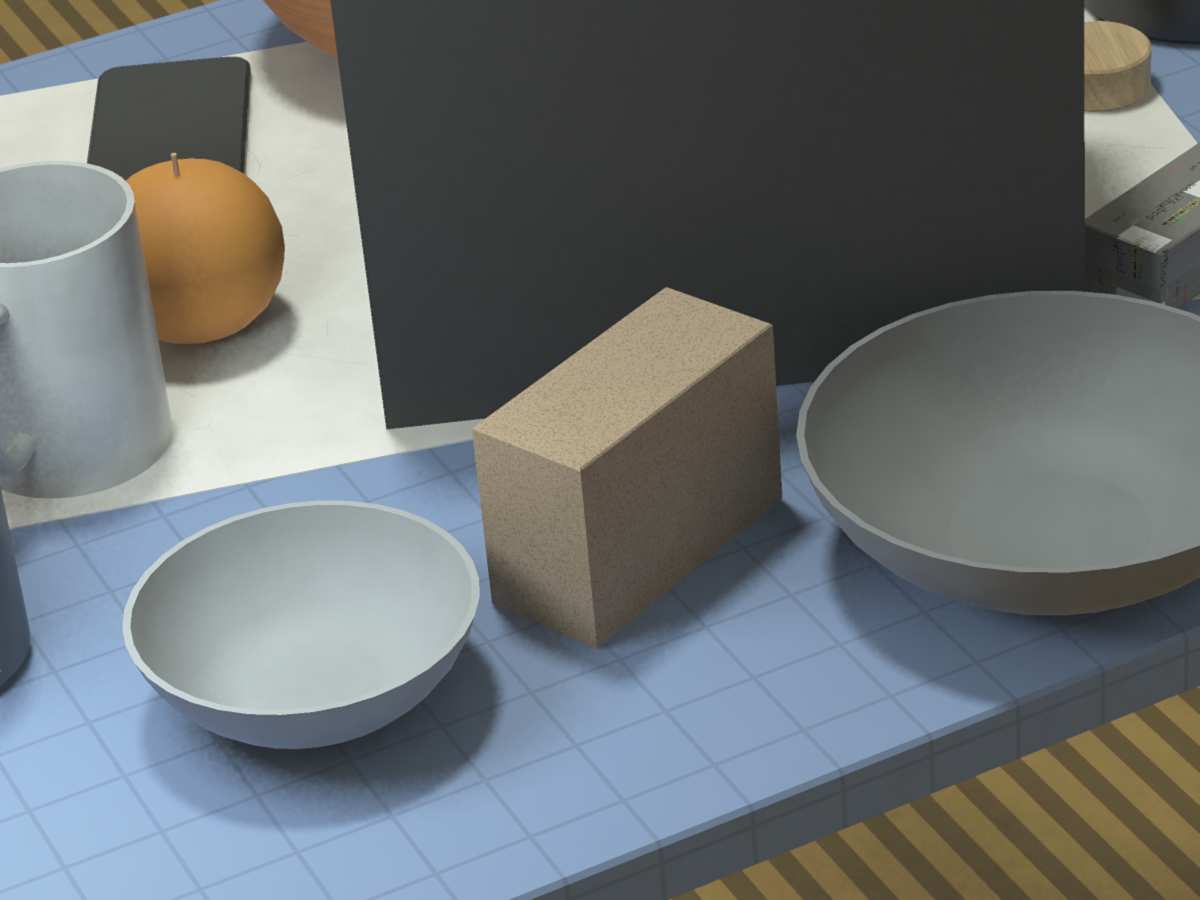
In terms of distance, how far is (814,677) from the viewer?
138.7cm

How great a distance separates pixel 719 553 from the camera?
145.8cm

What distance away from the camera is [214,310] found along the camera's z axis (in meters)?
1.581

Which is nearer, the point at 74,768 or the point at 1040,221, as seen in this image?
the point at 74,768

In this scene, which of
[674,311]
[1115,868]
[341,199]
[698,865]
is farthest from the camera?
[1115,868]

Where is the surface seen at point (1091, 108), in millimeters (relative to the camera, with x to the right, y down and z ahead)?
(233, -162, 1728)

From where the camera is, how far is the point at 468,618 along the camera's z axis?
53.64 inches

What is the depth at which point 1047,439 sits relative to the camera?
1.493 meters

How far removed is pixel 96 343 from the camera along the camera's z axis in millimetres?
1491

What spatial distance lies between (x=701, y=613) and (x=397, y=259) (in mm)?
204

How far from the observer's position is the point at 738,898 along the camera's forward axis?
2622mm

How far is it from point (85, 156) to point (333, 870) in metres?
0.563

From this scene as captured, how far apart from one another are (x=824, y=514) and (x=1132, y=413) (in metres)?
0.133

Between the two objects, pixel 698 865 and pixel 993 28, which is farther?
pixel 993 28

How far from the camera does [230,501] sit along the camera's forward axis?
151.5 cm

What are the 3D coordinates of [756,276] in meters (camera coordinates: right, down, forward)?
(0.065, -0.072, 1.523)

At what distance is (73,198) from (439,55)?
0.186m

